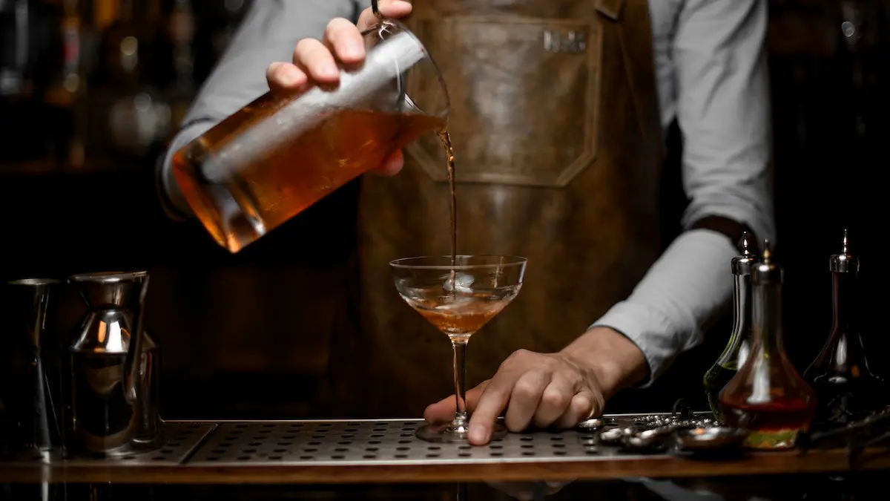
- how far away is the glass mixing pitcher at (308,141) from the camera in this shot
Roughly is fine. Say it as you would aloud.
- four feet
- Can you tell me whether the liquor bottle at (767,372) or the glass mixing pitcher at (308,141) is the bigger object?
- the glass mixing pitcher
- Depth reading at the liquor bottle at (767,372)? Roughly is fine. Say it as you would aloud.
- four feet
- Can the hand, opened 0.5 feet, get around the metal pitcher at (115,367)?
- yes
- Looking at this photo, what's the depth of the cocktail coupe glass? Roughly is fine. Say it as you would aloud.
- four feet
